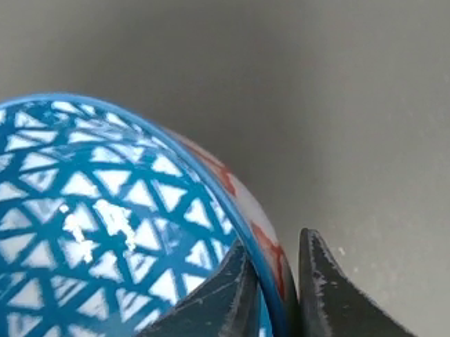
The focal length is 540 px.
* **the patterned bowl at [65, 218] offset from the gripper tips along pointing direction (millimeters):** 14
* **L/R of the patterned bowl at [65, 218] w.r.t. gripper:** left
